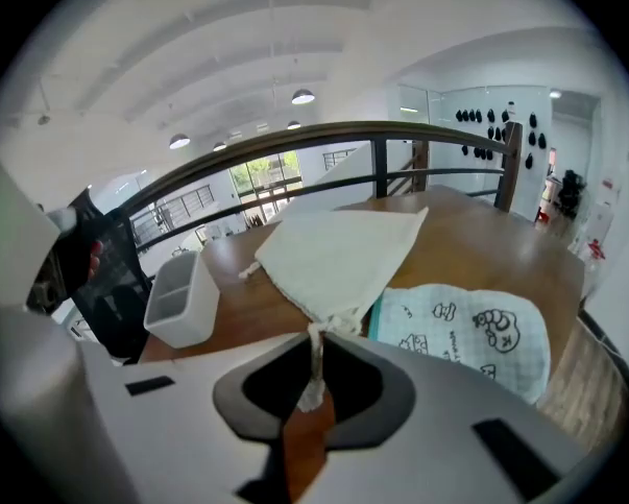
est. distance the bag seen at (338, 257) to the point at (432, 159): 465 centimetres
est. distance the point at (303, 140) to the point at (268, 261): 49 centimetres
est. distance the point at (236, 120) to the point at (345, 301): 706 centimetres
est. distance the point at (292, 120) to the point at (317, 169): 253 centimetres
the bag seen at (338, 257) range from camera: 23 centimetres
farthest of the point at (303, 140) and the point at (236, 120): the point at (236, 120)
